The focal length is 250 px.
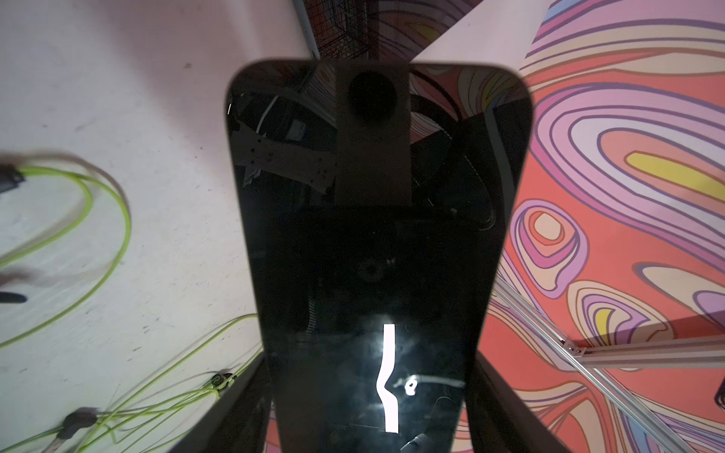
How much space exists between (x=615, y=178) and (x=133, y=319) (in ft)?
1.88

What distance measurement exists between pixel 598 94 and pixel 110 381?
1.857 feet

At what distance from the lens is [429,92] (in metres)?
0.06

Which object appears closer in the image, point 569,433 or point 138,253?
point 138,253

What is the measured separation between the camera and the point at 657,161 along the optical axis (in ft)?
1.09

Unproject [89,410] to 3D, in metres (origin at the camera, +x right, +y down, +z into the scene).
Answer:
(-0.181, 0.116, 0.167)

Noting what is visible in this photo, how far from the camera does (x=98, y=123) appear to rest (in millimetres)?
85

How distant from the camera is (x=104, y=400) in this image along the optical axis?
0.17m

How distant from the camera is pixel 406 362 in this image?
0.09 metres

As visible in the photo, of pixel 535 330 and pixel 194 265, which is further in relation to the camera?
pixel 535 330

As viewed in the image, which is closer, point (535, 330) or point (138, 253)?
point (138, 253)

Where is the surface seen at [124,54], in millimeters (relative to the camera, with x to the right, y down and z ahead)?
(-75, -50, 79)

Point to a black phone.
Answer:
[377,235]

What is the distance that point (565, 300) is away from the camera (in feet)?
1.95

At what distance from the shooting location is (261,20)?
3.91 inches

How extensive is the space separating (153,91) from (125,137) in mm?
19

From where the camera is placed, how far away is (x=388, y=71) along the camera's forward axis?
61 millimetres
